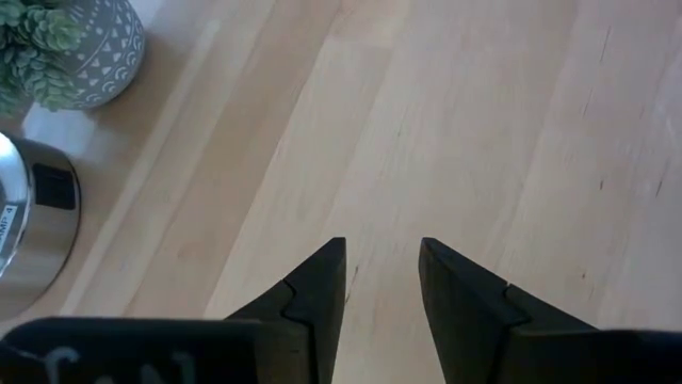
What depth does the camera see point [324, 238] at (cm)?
19.5 cm

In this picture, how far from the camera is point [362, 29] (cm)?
22.5 cm

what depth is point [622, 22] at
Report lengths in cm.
19.4 cm

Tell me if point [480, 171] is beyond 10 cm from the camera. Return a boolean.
true

